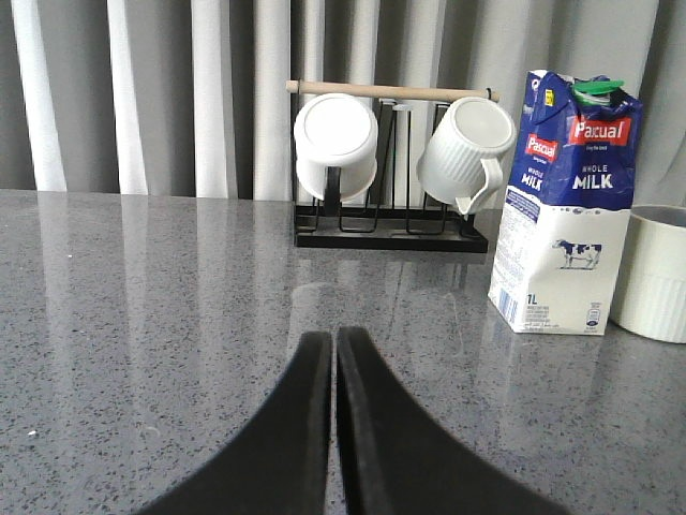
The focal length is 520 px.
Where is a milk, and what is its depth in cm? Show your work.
Position in the image: (566, 204)
Edges: (544, 333), (591, 78)
Size in pixels = sqrt((591 - 544)^2 + (333 - 78)^2) = 259 px
Real size: about 20.0 cm
Depth = focal length * real size / size in pixels = 520 * 20.0 / 259 = 40.2 cm
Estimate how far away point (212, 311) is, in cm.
44.2
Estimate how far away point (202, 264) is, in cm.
53.4
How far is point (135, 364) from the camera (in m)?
0.364
